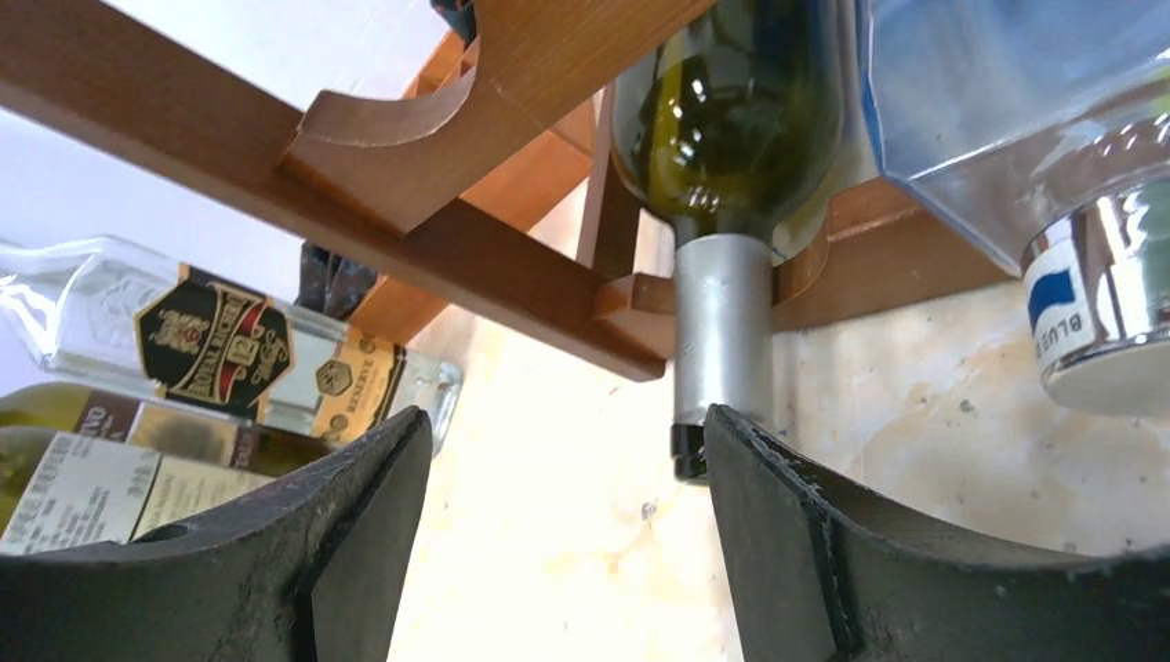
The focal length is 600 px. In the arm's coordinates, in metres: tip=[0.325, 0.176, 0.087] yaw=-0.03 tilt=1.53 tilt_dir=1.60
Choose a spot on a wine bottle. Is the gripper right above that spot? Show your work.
Wine bottle: at (91, 490)
Spot straight below the gripper: (666, 457)
Error right in the picture ~ -0.261 m
Error up in the picture ~ 0.036 m (as if seen from straight overhead; perspective puts the point's pixel below the landing spot)
Picture right, in the arm's axes = (cos(yaw), sin(yaw)) = (cos(-0.03), sin(-0.03)) = (1.000, -0.030)
Picture up, in the arm's axes = (-sin(yaw), cos(yaw)) = (0.030, 1.000)
Move = error right * picture right + error up * picture up = -0.261 * (1.000, -0.030) + 0.036 * (0.030, 1.000) = (-0.260, 0.044) m
Target = tip + move = (0.325, 0.176) + (-0.260, 0.044) = (0.065, 0.220) m
Distance to move = sqrt((-0.260)**2 + 0.044**2) = 0.264 m
Lined up (within 0.02 m)? 0.264 >= 0.02, so no
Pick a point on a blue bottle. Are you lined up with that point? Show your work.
Blue bottle: at (1017, 88)
Spot straight below the gripper: (666, 457)
Error right in the picture ~ 0.107 m
Error up in the picture ~ 0.008 m
Picture right, in the arm's axes = (cos(yaw), sin(yaw)) = (cos(-0.03), sin(-0.03)) = (1.000, -0.030)
Picture up, in the arm's axes = (-sin(yaw), cos(yaw)) = (0.030, 1.000)
Move = error right * picture right + error up * picture up = 0.107 * (1.000, -0.030) + 0.008 * (0.030, 1.000) = (0.107, 0.005) m
Target = tip + move = (0.325, 0.176) + (0.107, 0.005) = (0.432, 0.181) m
Distance to move = sqrt(0.107**2 + 0.005**2) = 0.107 m
Lined up (within 0.02 m)? 0.107 >= 0.02, so no
